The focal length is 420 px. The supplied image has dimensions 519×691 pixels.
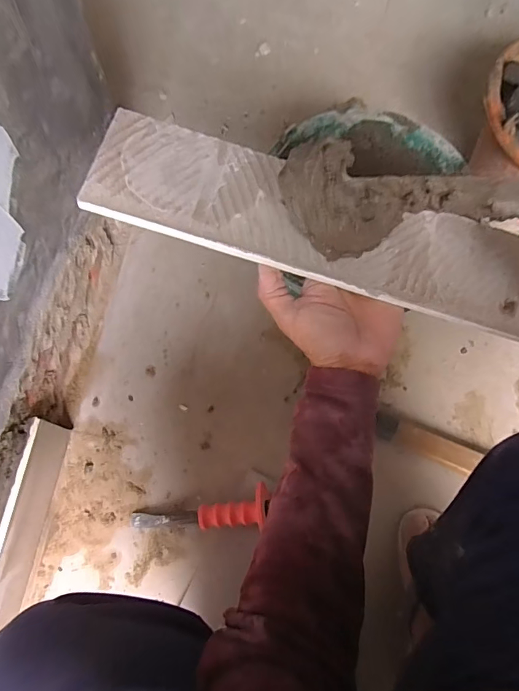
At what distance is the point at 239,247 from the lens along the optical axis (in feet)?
1.138

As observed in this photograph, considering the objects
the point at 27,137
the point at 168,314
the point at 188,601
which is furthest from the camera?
the point at 168,314

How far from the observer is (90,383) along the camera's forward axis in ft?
2.052

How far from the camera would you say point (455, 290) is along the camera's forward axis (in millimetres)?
361

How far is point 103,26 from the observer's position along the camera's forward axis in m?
0.836

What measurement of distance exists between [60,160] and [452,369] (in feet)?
1.932

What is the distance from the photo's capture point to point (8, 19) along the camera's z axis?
371mm

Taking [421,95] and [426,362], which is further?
[421,95]

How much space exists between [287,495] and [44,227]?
37.1 cm

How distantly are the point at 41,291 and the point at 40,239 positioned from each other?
0.056m

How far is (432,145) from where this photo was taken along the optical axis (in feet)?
1.908

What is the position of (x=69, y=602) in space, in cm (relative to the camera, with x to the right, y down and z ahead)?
(-11.7, 15.9, 23.4)

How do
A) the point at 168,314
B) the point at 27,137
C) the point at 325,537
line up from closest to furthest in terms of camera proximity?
the point at 325,537 < the point at 27,137 < the point at 168,314

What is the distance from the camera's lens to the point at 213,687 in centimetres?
24.1

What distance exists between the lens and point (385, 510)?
58.4 cm

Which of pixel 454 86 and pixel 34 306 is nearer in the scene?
pixel 34 306

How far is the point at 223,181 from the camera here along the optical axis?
0.368m

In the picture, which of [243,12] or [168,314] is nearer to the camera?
[168,314]

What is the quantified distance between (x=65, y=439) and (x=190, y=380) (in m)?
0.196

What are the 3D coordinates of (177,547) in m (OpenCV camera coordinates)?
(-0.114, 0.284, 0.547)

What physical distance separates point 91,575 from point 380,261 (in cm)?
52.7

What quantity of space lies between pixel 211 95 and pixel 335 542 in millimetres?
761

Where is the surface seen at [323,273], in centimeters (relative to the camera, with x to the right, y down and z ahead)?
(4.9, -5.2, 34.8)
